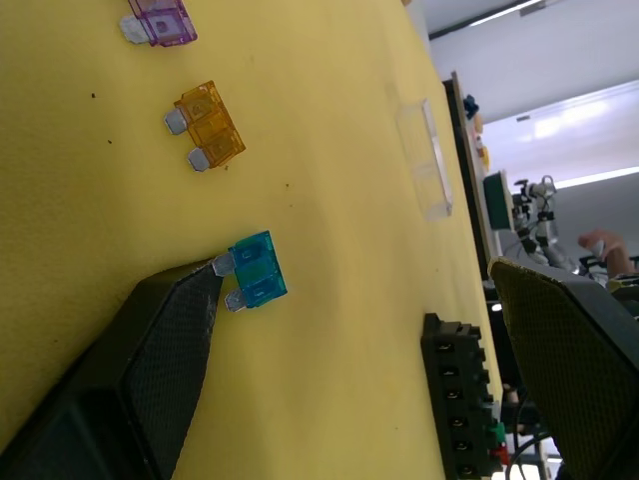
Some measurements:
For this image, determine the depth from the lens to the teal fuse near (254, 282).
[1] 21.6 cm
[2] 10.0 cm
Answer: [2] 10.0 cm
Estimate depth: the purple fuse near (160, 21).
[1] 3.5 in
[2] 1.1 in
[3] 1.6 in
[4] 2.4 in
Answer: [1] 3.5 in
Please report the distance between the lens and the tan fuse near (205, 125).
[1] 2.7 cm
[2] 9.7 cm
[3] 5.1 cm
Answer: [2] 9.7 cm
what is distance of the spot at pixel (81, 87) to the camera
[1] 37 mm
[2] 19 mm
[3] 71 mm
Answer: [3] 71 mm
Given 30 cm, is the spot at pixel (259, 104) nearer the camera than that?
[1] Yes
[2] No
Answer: [1] Yes
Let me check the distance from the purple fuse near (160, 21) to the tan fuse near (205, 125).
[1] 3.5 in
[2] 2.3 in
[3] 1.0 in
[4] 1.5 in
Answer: [3] 1.0 in
